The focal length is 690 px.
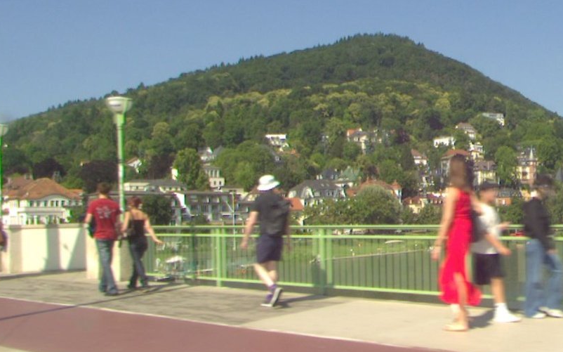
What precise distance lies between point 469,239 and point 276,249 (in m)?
3.36

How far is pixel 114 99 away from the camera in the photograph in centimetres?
1469

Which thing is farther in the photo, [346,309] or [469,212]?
[346,309]

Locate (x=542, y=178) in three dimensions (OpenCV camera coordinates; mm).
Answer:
(3010, 3, 7596)

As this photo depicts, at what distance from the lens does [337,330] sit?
7.63 meters

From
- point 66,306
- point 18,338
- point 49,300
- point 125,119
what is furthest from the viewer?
point 125,119

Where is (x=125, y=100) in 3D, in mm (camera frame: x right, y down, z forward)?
(-2964, -1410, 14701)

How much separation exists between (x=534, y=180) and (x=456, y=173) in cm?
118

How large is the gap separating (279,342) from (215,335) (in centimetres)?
97

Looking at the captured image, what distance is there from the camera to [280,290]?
31.0 feet

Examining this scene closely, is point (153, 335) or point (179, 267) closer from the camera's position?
point (153, 335)

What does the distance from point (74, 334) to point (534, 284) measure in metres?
5.32

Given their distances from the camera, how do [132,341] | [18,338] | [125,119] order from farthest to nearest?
1. [125,119]
2. [18,338]
3. [132,341]

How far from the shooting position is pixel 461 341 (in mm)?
6667

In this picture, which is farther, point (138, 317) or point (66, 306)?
point (66, 306)

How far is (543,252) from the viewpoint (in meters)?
7.45

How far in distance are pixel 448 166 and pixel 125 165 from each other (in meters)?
9.01

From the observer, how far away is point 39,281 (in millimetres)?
15120

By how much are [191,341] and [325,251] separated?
3.57 m

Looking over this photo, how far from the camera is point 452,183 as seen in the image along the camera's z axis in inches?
285

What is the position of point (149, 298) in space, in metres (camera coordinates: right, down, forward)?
(-2.01, 1.87, 11.51)

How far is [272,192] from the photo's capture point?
387 inches

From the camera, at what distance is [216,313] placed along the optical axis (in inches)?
369
